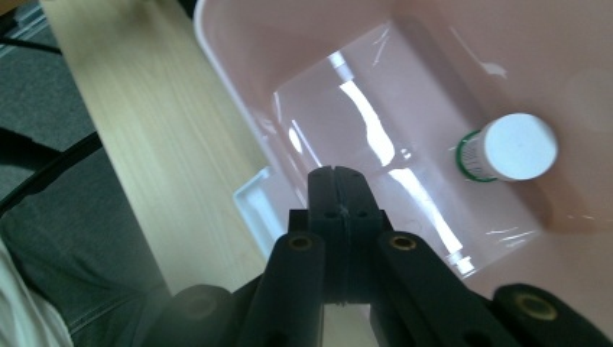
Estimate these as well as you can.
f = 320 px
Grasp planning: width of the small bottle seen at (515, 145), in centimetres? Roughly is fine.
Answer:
Around 4 centimetres across.
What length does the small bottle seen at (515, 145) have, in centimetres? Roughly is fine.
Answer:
Around 7 centimetres long.
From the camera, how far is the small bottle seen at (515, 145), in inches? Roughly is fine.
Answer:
Roughly 7 inches.
